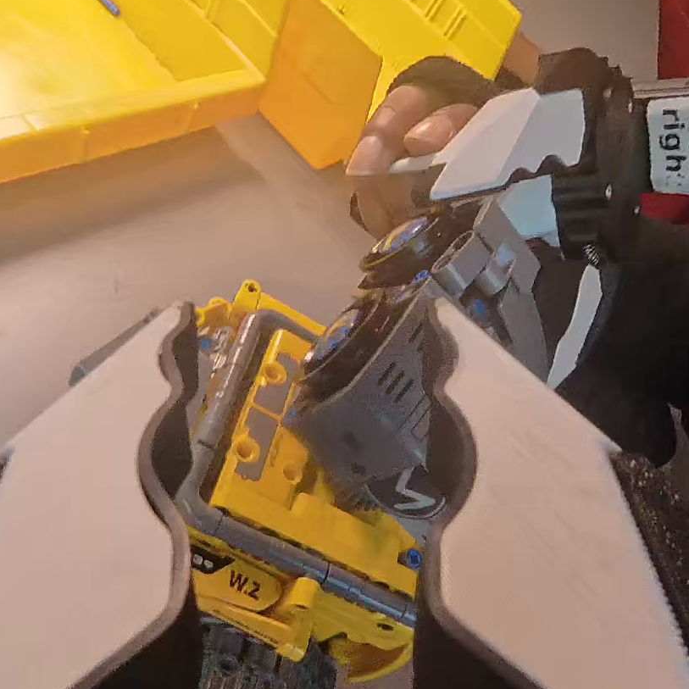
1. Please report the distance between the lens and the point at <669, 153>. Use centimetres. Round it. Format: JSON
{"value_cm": 29}
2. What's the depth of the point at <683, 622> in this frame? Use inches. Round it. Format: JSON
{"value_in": 3}
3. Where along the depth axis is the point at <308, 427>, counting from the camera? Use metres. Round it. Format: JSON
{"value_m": 0.15}
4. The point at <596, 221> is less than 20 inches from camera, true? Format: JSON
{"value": true}
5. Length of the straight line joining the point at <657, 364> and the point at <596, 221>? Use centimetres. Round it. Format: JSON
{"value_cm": 24}
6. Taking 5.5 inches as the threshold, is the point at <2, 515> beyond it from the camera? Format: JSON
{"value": false}
